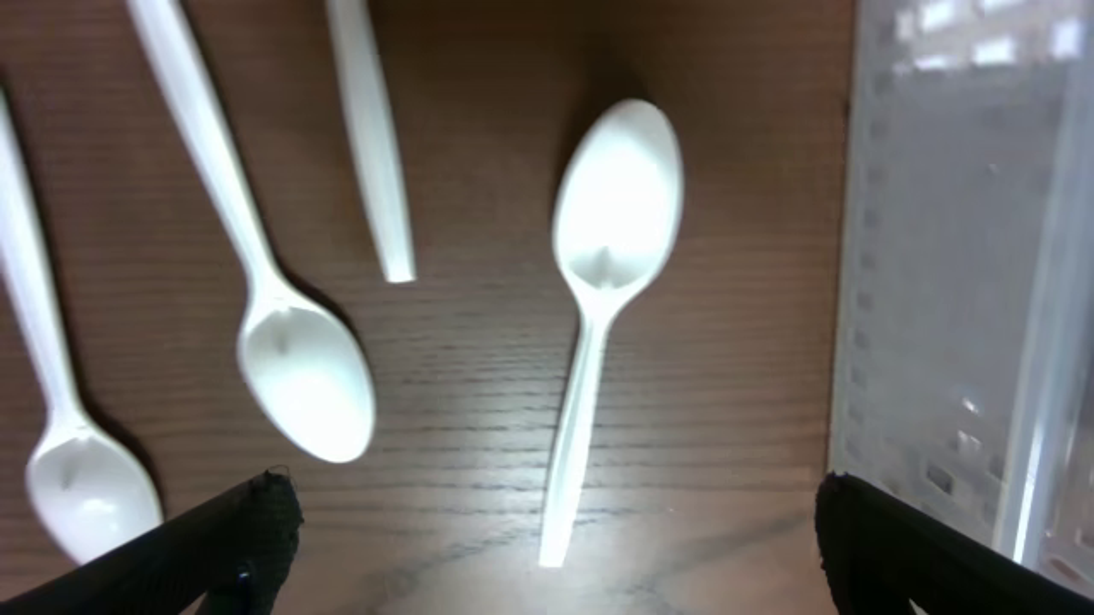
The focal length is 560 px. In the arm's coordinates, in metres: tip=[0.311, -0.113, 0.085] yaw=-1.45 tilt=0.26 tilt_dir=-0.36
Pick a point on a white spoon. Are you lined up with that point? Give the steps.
White spoon: pixel (89, 484)
Going straight down, the gripper lands at: (513, 344)
Offset right in the image ≈ -0.137 m
Offset up in the image ≈ -0.044 m
Image right, in the arm's axes = (cos(yaw), sin(yaw)) = (cos(-1.45), sin(-1.45)) = (0.121, -0.993)
Image up, in the arm's axes = (-sin(yaw), cos(yaw)) = (0.993, 0.121)
Move = offset right · image right + offset up · image up = -0.137 · (0.121, -0.993) + (-0.044) · (0.993, 0.121) = (-0.060, 0.131) m
Goal = tip + move = (0.311, -0.113) + (-0.060, 0.131) = (0.251, 0.018) m
Length of the move = √((-0.060)² + 0.131²) = 0.144 m
Lined up (within 0.02 m)? 0.144 ≥ 0.02, so no
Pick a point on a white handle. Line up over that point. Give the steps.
White handle: pixel (578, 407)
Going straight down, the gripper lands at: (513, 344)
Offset right in the image ≈ 0.023 m
Offset up in the image ≈ -0.024 m
Image right, in the arm's axes = (cos(yaw), sin(yaw)) = (cos(-1.45), sin(-1.45)) = (0.121, -0.993)
Image up, in the arm's axes = (-sin(yaw), cos(yaw)) = (0.993, 0.121)
Move = offset right · image right + offset up · image up = 0.023 · (0.121, -0.993) + (-0.024) · (0.993, 0.121) = (-0.021, -0.026) m
Goal = tip + move = (0.311, -0.113) + (-0.021, -0.026) = (0.290, -0.139) m
Length of the move = √((-0.021)² + (-0.026)²) = 0.033 m
Lined up already (within 0.02 m)? 0.033 ≥ 0.02, so no
